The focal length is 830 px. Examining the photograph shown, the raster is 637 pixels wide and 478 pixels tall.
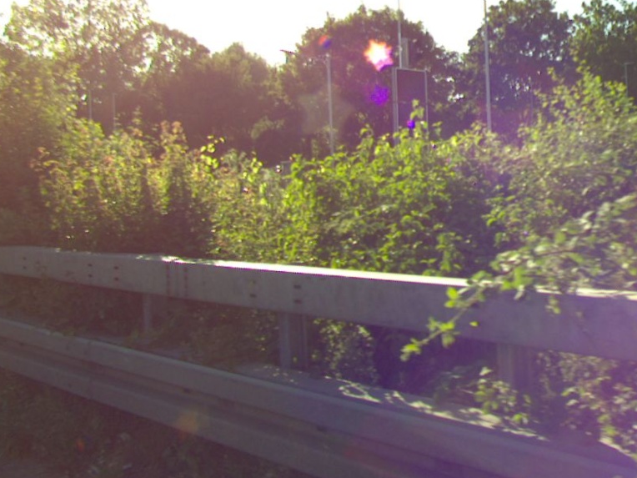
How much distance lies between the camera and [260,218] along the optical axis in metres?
5.78

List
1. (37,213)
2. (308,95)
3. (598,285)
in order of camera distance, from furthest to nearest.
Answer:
(308,95), (37,213), (598,285)

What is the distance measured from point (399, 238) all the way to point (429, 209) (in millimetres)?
278

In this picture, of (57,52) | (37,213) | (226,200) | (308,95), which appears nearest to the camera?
(226,200)

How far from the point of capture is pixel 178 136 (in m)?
5.73

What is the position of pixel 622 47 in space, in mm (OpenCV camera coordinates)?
(21089, -12964, 54891)

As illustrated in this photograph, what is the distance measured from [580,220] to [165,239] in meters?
2.47

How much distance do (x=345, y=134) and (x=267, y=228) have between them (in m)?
66.2

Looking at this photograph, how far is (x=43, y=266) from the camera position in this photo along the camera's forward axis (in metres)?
5.58

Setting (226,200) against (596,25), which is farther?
(596,25)

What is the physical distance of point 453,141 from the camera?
5940 millimetres

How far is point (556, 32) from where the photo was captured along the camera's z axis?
69.1m

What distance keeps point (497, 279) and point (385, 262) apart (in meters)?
0.69

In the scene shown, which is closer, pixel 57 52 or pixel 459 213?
pixel 459 213

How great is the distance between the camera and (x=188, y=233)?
5.28 metres

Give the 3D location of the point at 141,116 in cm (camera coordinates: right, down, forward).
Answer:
(-143, -100, 729)

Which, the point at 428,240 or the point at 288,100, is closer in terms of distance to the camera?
the point at 428,240

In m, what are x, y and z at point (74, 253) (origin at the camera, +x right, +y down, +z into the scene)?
(-1.46, 0.08, 5.54)

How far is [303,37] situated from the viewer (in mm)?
73696

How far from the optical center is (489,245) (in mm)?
4318

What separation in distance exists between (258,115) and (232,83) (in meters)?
7.04

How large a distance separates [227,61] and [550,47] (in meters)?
30.9

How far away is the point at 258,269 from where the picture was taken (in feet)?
17.1
